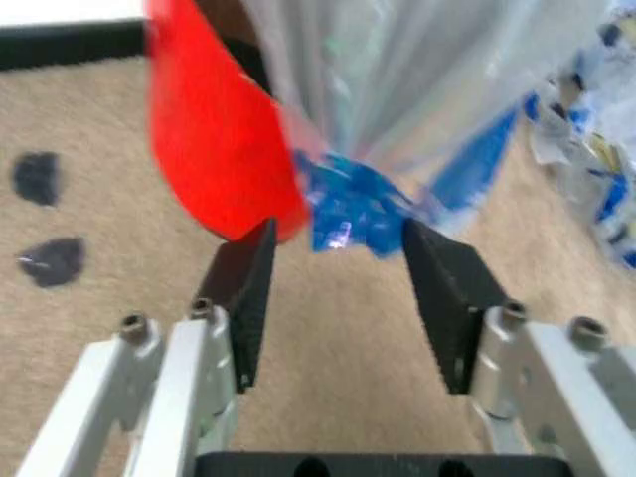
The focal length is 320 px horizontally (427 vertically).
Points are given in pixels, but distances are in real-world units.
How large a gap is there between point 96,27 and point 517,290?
2.634 feet

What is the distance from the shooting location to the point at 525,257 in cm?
68.6

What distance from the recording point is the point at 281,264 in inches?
19.16

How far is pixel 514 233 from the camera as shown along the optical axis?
70.1cm

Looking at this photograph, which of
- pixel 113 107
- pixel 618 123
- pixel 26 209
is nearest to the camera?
pixel 26 209

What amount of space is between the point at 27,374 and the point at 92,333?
0.062m

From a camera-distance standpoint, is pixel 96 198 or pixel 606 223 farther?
pixel 606 223

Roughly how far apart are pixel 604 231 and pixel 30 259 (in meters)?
1.097

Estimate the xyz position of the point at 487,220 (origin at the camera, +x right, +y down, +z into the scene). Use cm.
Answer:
(36.9, -3.1, 68.7)

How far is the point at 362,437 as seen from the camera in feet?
1.437

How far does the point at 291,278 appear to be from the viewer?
48.5cm

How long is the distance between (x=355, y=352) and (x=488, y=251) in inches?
14.06

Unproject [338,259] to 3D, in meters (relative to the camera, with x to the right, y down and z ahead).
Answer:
(0.038, 0.024, 0.523)

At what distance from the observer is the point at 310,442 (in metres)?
0.411

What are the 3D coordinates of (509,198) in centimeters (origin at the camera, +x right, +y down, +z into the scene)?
(44.8, -7.2, 73.9)

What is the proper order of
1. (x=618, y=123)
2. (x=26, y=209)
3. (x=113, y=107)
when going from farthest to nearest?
(x=618, y=123)
(x=113, y=107)
(x=26, y=209)

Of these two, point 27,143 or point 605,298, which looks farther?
point 605,298

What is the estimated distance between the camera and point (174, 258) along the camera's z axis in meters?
0.435

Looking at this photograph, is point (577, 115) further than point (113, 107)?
Yes

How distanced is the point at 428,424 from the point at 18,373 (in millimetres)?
512

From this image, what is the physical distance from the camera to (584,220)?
0.787 meters

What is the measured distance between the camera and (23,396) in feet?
1.094

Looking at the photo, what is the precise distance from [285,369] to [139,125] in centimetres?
34.8
